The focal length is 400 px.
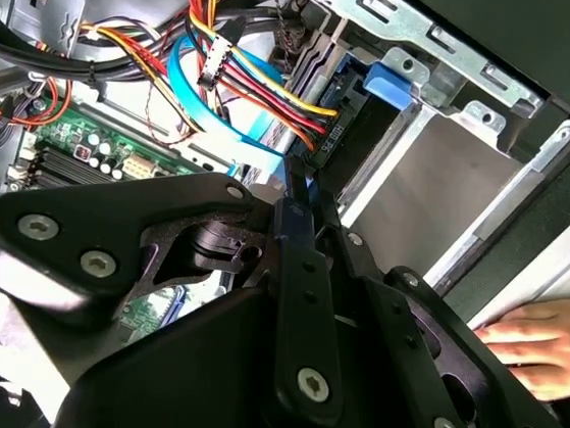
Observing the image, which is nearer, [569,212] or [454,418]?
[454,418]

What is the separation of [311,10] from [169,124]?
0.421 ft

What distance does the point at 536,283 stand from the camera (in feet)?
1.269

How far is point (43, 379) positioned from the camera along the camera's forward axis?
0.066 metres

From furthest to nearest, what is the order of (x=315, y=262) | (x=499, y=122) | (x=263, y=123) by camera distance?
(x=263, y=123)
(x=499, y=122)
(x=315, y=262)

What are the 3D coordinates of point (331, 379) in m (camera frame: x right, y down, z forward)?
(0.008, 0.028, 0.067)

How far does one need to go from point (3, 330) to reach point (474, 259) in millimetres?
156

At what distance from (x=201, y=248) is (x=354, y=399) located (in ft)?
0.181

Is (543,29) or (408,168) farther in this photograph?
(408,168)

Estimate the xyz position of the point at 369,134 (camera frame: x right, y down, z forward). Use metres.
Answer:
(0.033, -0.031, 0.157)

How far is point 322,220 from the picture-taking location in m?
0.132

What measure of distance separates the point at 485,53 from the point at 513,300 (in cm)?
34.0

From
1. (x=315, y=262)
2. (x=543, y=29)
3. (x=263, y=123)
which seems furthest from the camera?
(x=263, y=123)

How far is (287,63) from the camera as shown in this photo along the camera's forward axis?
10.05 inches

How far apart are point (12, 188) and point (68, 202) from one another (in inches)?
11.45

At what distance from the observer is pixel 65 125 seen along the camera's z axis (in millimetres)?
291

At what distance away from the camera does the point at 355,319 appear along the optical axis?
3.84 inches

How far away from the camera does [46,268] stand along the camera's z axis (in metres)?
0.064

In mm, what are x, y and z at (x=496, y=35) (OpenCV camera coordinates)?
(64, -54, 122)

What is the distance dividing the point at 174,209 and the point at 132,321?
33.0cm

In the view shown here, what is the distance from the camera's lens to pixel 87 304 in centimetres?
6.5

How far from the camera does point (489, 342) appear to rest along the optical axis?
1.301 ft

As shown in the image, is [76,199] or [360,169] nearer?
[76,199]
